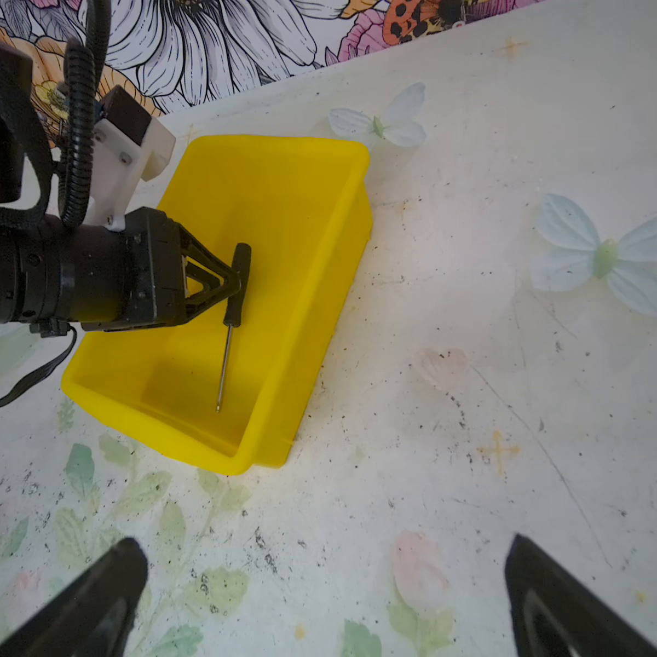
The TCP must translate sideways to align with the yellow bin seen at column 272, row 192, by 4 cm to the left.
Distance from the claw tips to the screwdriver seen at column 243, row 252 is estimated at 30 cm.
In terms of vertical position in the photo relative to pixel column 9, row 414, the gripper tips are further down.
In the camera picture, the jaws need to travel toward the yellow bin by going up.
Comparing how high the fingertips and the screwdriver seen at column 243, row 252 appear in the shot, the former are lower.
